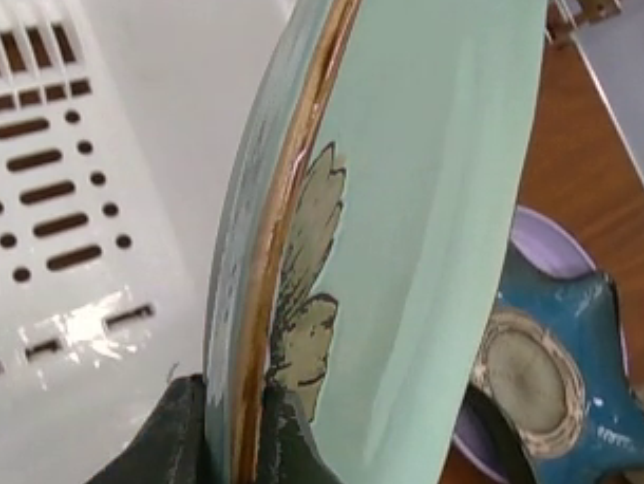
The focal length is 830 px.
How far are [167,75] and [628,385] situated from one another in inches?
15.28

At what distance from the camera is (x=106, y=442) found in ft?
1.317

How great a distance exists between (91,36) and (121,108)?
44 millimetres

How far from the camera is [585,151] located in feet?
2.332

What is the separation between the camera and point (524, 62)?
22.7 cm

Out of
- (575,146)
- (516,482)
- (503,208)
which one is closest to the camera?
(503,208)

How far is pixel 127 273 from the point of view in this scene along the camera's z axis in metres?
0.434

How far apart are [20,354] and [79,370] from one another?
0.030 meters

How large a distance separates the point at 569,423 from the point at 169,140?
0.336m

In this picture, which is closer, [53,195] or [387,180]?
[387,180]

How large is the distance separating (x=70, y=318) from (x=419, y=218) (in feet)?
0.817

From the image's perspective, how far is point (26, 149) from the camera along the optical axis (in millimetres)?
423

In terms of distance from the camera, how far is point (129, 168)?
45.2cm

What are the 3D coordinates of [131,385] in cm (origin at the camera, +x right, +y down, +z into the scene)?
(-9.8, 7.4, 41.7)

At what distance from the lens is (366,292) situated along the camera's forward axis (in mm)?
196

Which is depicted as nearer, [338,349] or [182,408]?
[182,408]

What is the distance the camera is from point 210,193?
415 mm

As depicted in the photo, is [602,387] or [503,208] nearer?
[503,208]

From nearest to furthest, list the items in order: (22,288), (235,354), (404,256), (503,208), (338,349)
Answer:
(235,354) < (338,349) < (404,256) < (503,208) < (22,288)

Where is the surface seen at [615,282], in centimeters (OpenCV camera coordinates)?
(24.0, 3.3, 68.5)

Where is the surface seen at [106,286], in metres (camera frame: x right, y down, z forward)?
(-0.113, 0.023, 0.426)

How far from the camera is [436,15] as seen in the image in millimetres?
192
